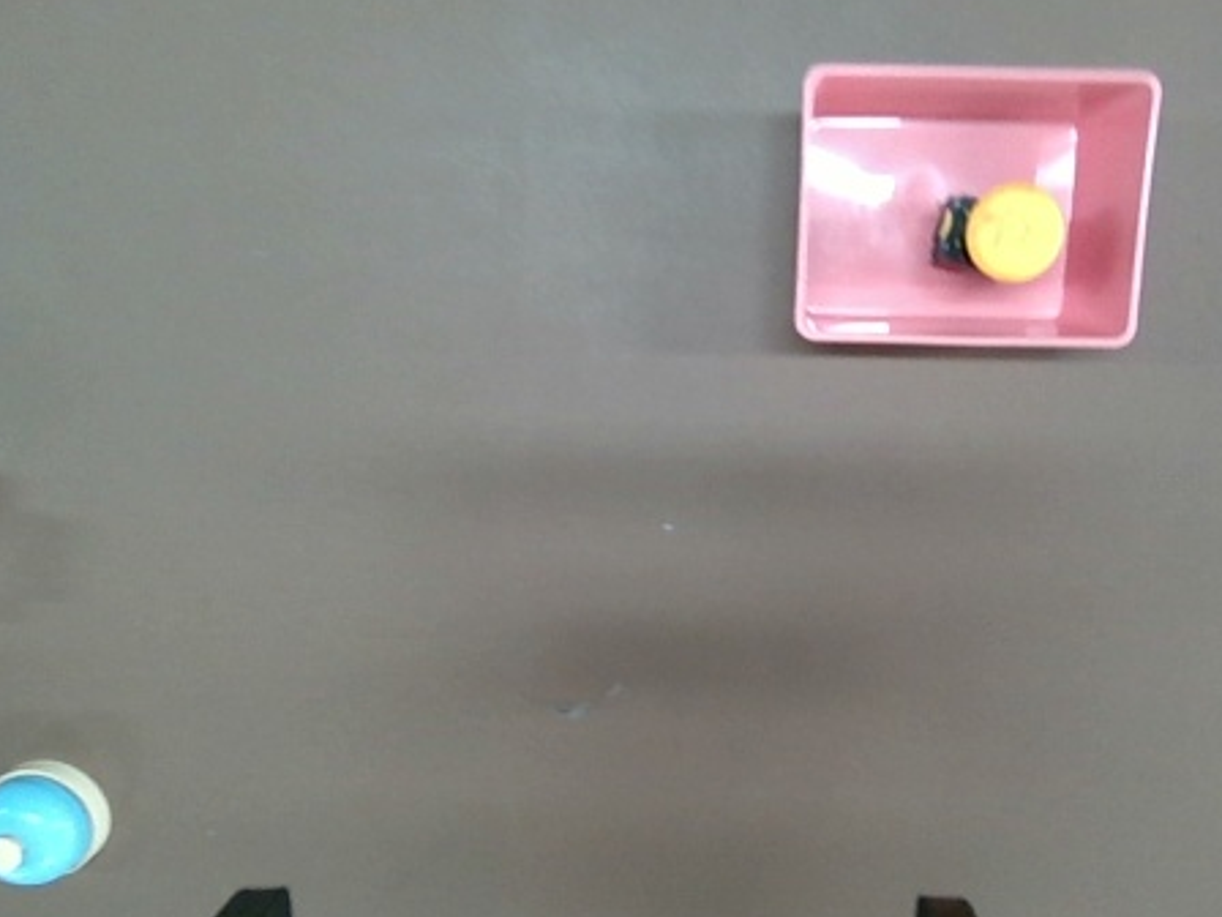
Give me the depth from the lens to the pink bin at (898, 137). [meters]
0.492 m from the camera.
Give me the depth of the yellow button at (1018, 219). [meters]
0.423 m from the camera.
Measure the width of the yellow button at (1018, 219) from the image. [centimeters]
Somewhere near 4.0 cm.
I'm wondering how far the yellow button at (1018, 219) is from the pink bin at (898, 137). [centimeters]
Approximately 9.8 cm.
